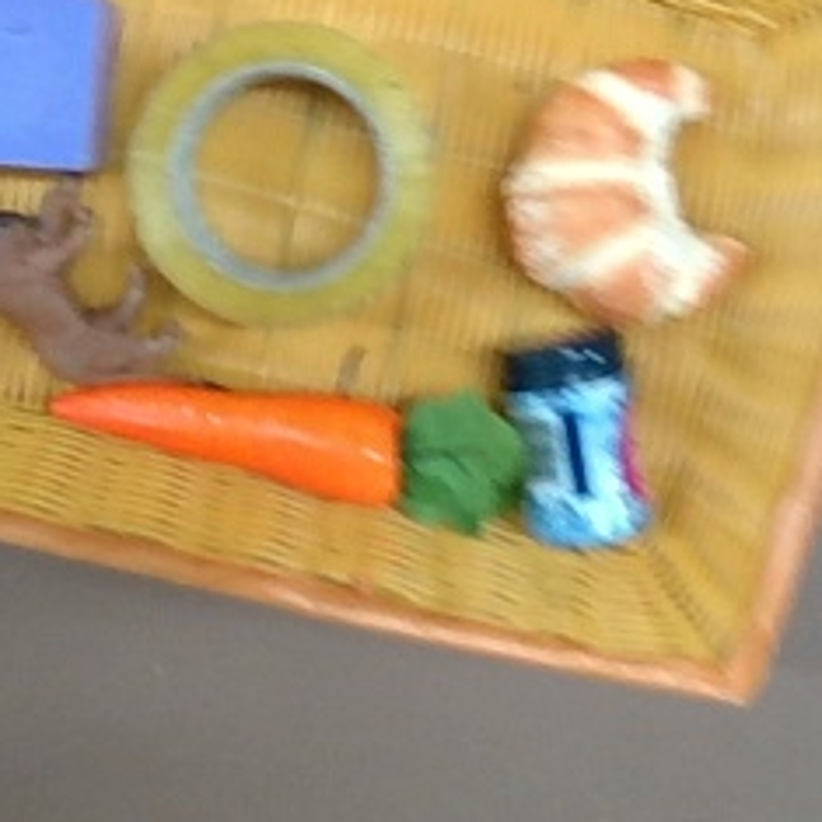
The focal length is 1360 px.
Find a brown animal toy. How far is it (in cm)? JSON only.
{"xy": [5, 264], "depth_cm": 52.7}
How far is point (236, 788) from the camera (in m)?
0.58
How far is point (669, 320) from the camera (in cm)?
53.8
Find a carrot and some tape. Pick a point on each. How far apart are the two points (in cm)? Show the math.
Carrot: pixel (323, 442), depth ≈ 53.0 cm
Tape: pixel (267, 54), depth ≈ 50.3 cm
Offset across the image ≈ 14.6 cm
Depth offset = 53.0 − 50.3 = 2.7 cm
Total distance = √(offset across the image² + depth offset²) = √(14.6² + 2.7²) = 14.8 cm
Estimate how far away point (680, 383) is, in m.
0.54
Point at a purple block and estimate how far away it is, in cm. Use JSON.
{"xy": [19, 64], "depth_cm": 47.6}
